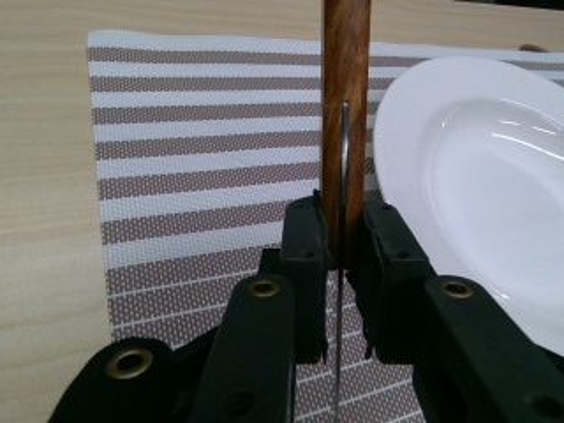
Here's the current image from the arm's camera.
placemat in view = Yes
point (252, 106) to point (222, 43) straight line (cm) = 6
straight-line distance point (164, 207) to the plate seen at (531, 192) (cm) = 22
pixel of the knife = (344, 113)
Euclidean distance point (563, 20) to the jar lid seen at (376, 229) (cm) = No jar lid visible
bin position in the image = Not in this picture
